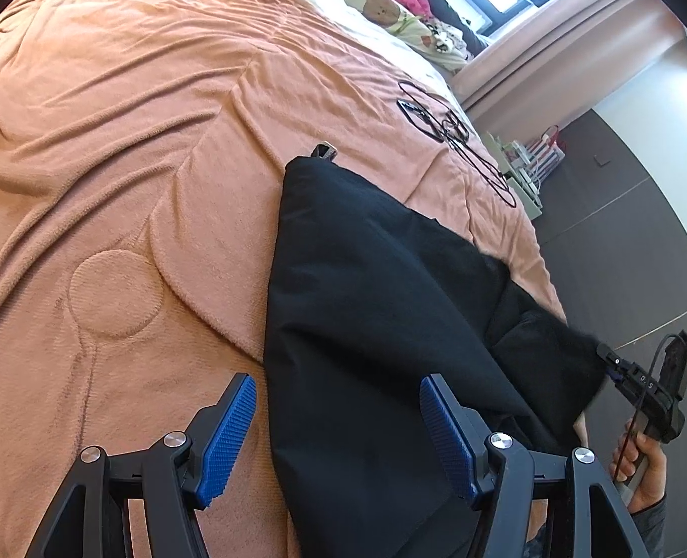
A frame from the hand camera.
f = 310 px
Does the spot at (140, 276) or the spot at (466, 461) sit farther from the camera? the spot at (140, 276)
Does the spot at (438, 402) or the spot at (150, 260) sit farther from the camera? the spot at (150, 260)
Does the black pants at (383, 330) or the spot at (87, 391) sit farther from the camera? the black pants at (383, 330)
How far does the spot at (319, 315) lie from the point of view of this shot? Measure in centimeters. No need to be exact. 17 centimetres
